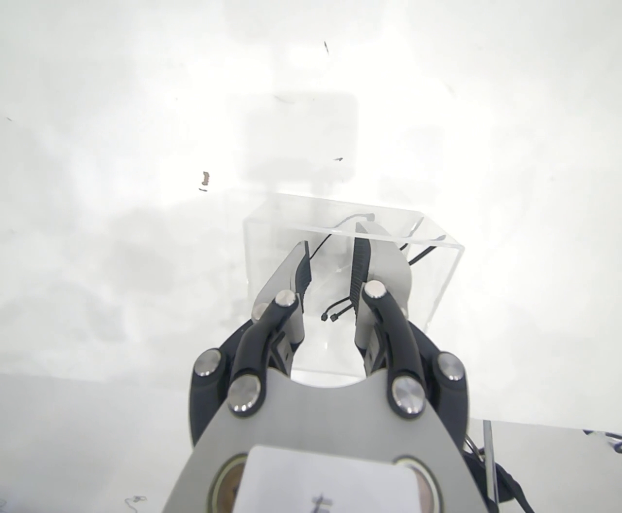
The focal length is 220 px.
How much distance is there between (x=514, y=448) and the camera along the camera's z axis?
4.209 feet

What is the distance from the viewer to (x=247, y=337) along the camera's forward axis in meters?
0.07

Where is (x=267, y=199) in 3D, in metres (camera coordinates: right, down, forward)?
(-0.037, -0.024, 0.128)

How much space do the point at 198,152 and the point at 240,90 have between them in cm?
4.0

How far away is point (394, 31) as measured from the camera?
93 mm

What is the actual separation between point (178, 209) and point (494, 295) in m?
0.22

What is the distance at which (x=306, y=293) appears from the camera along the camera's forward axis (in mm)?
157

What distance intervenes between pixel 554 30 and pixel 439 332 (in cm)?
17.9

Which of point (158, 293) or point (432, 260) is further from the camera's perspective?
point (158, 293)

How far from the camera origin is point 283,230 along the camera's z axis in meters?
0.14

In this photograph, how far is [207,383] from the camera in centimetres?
6.3

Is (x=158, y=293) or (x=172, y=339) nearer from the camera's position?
(x=158, y=293)

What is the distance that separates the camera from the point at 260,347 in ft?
0.22

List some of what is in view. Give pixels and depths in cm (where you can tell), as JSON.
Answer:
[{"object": "small clear box", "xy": [438, 273]}, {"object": "small dark scrap", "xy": [205, 178], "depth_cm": 12.4}]

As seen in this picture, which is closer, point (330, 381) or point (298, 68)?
point (298, 68)

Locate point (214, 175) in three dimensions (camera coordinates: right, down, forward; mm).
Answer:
(-66, -37, 123)

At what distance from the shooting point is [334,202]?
127 millimetres

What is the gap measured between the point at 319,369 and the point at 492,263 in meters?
0.16
